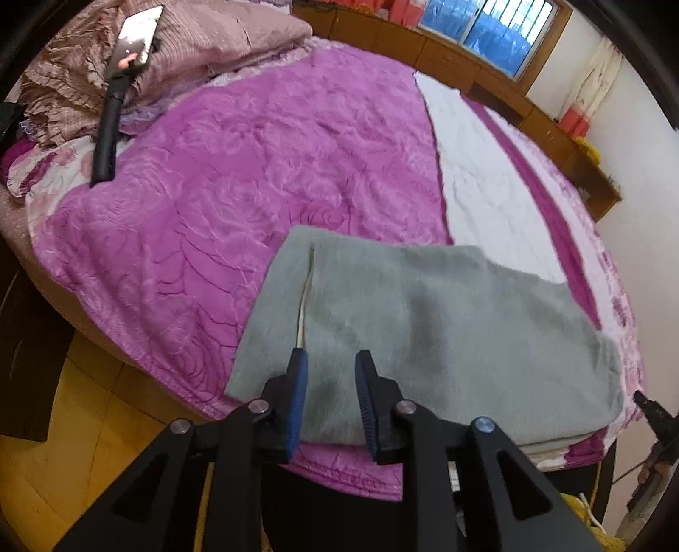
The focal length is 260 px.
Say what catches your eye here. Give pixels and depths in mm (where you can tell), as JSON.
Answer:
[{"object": "purple plush blanket", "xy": [238, 178], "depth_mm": 207}, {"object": "black holder", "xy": [105, 138]}]

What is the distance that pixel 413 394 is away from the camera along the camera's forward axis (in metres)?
0.147

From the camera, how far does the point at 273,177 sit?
0.738 ft

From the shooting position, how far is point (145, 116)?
0.726 feet

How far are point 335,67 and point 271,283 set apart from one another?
2.347 feet

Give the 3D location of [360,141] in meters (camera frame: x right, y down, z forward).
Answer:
(0.044, -0.205, 0.316)

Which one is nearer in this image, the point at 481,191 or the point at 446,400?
the point at 446,400

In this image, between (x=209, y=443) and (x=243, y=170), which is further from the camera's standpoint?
(x=243, y=170)

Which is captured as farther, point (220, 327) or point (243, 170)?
point (243, 170)

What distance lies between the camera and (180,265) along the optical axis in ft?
0.481

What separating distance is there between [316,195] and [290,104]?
234 millimetres

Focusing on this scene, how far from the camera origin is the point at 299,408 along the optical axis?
0.086 m

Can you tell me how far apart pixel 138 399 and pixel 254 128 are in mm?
613

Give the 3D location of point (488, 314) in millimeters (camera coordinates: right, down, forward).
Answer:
(142, 21, 198)

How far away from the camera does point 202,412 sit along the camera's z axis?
5.23 inches

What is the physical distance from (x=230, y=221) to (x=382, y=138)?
29.5 cm

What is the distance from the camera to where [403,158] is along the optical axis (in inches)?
12.86

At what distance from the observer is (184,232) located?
0.159 metres
